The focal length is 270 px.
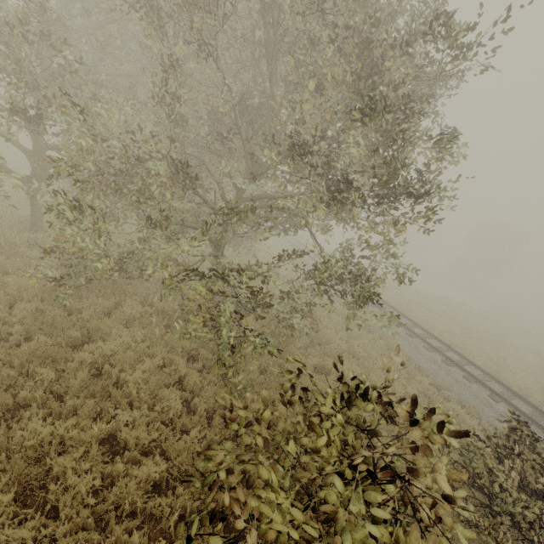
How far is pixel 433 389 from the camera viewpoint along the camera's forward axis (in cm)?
1047

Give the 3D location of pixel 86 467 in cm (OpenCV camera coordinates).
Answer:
(-282, 298, 414)

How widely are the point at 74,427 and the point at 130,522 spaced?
5.87 feet

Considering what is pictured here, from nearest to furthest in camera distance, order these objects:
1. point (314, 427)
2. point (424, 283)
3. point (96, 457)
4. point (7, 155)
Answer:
1. point (314, 427)
2. point (96, 457)
3. point (7, 155)
4. point (424, 283)

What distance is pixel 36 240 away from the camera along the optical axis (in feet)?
33.6

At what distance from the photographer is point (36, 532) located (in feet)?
11.8

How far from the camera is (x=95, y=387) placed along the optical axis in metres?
5.63

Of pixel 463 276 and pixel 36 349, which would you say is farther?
pixel 463 276

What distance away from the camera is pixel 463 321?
72.6 feet

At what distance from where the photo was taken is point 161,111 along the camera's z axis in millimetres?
9391

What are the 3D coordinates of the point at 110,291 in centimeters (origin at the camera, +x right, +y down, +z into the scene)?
(-503, 60, 850)

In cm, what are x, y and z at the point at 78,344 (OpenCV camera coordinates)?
(-487, 183, 684)

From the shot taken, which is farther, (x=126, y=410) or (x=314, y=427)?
(x=126, y=410)

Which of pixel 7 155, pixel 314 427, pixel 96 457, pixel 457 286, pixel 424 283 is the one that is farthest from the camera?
pixel 457 286

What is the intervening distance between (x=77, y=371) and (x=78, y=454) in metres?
1.97

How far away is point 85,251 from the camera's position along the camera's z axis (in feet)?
17.0

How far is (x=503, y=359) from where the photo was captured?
17.0 meters

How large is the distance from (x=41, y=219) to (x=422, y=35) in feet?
41.9

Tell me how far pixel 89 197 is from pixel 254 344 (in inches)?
191

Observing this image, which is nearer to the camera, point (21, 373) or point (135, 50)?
point (21, 373)

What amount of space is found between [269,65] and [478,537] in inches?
455

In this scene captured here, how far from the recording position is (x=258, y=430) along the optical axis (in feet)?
10.5
